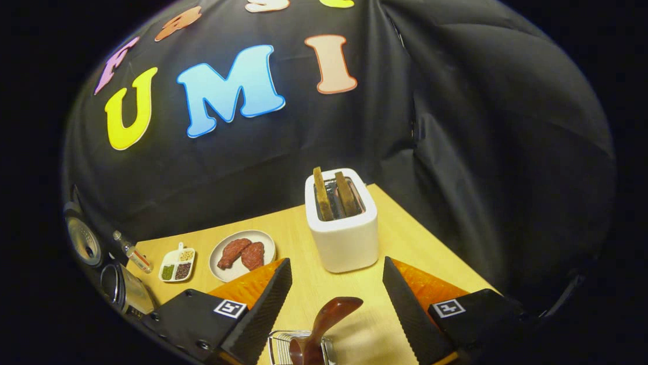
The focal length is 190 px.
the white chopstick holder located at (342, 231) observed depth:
28.0 centimetres
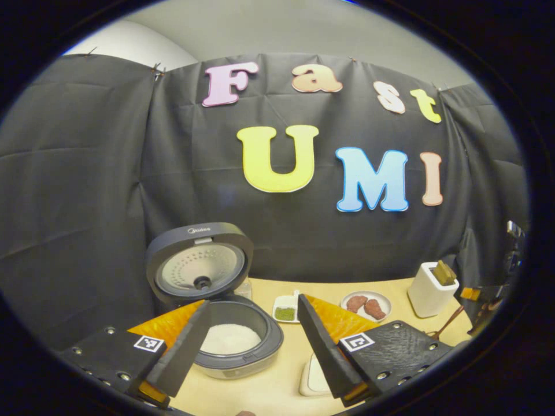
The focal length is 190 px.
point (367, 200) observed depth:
76.3 centimetres
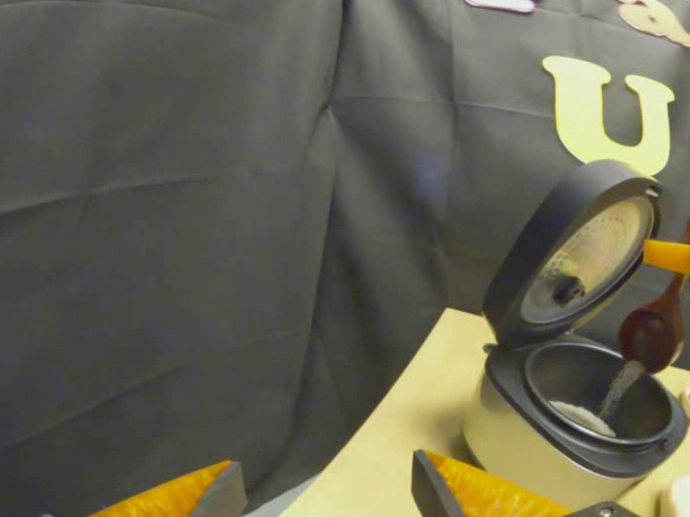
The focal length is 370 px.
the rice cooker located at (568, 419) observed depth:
26.8 centimetres
